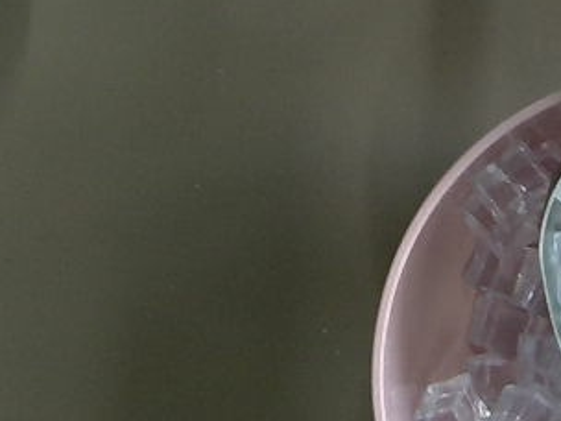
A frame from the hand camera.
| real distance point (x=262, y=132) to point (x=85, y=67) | 84 mm |
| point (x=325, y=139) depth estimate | 374 mm |
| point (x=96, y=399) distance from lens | 381 mm |
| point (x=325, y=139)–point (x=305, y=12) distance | 58 mm |
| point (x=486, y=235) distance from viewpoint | 324 mm |
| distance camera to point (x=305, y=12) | 376 mm |
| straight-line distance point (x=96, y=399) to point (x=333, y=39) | 186 mm |
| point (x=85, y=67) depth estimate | 384 mm |
